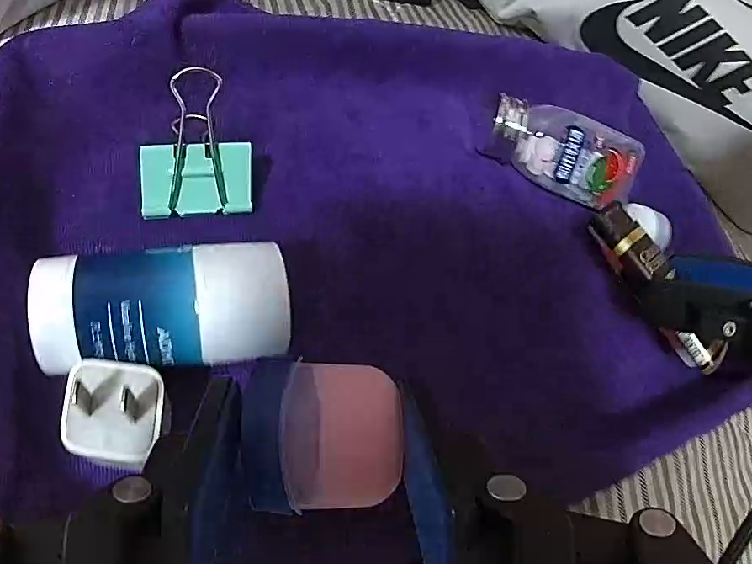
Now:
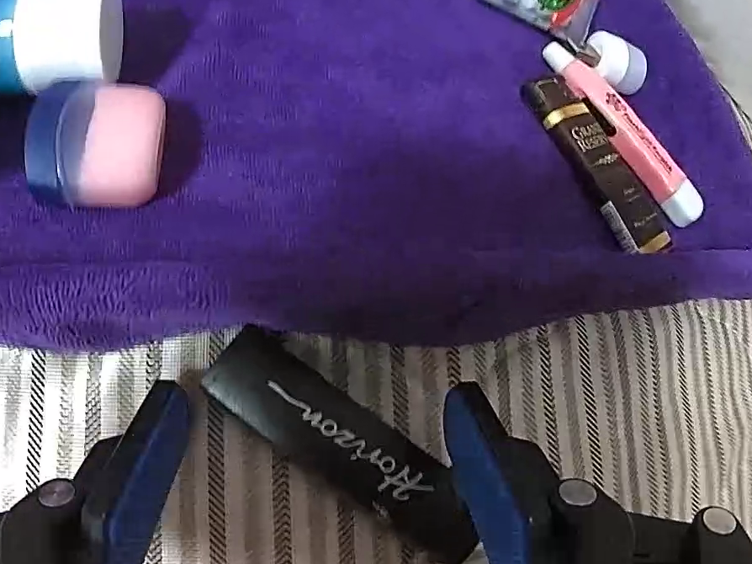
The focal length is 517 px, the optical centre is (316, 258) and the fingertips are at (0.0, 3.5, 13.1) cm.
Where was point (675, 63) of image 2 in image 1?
[688, 216]
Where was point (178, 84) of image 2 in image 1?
[327, 327]
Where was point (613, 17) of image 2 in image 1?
[641, 184]
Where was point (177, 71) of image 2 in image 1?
[321, 311]
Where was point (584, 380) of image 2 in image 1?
[645, 500]
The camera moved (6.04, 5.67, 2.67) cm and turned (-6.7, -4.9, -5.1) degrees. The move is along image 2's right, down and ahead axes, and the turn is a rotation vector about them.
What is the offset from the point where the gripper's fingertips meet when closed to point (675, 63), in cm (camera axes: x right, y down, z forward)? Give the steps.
Match in image 1: (688, 216)
Lens distortion: too large to triangulate
Estimated depth ≈ 17.3 cm
Right of the camera ≈ 15.6 cm
Down from the camera ≈ -8.5 cm
Offset = (right, down, depth) - fingertips = (15.6, -8.5, 17.3) - (0.0, 3.5, 13.1) = (15.6, -12.0, 4.2) cm
If I closed now, would that point be between the fingertips? no
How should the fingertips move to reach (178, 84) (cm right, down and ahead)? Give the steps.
Match in image 1: (327, 327)
Lens distortion: small
Without the rotation = (327, 327) rotated by (6.7, 4.9, 5.1) degrees = (368, 269)
Disparity in x = 368 - 178 = 190 px
Pixels from centre = 368 - 316 = 52 px
Depth = (focal length · move right - pixels from centre · move ahead) / disparity = (517 · 6.04 - 52 · 2.67) / 190 = (3122.68 - 138.84) / 190 = 2983.84 / 190 = 15.7 cm
Right of the camera ≈ -4.5 cm
Down from the camera ≈ -5.7 cm
Offset = (right, down, depth) - fingertips = (-4.5, -5.7, 15.7) - (0.0, 3.5, 13.1) = (-4.5, -9.2, 2.6) cm
If I closed now, would that point be between the fingertips? no
